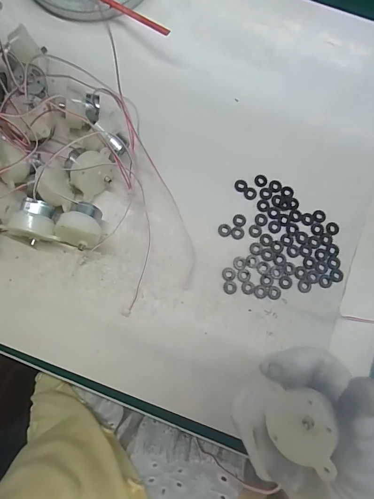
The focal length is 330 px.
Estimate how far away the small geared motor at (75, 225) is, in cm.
24.9
